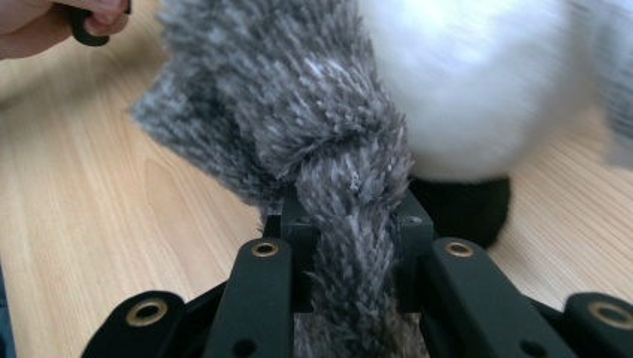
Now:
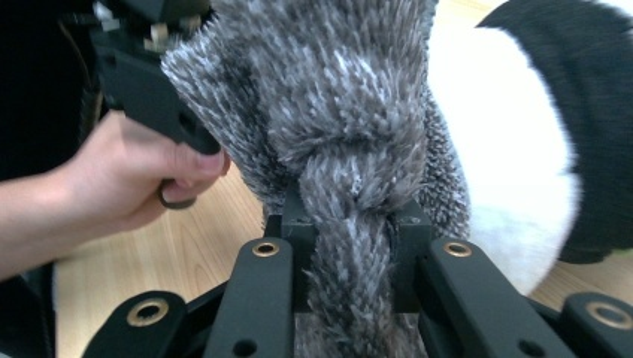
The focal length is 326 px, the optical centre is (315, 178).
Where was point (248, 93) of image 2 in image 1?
moved
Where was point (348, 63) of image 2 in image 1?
moved
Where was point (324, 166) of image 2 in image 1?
moved
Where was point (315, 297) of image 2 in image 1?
moved
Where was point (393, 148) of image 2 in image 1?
moved
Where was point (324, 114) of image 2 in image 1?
moved
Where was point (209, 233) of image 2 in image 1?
[134, 80]
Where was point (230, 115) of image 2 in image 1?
moved
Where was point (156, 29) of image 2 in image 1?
out of view
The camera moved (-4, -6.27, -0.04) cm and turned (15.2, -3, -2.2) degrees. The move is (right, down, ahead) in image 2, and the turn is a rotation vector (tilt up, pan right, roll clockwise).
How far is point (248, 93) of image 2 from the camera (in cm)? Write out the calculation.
Match in image 1: it moved, so can't triangulate
Depth by eye ≈ 8.1 cm
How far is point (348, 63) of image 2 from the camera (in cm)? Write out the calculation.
Match in image 1: it moved, so can't triangulate
Depth by eye ≈ 6.9 cm
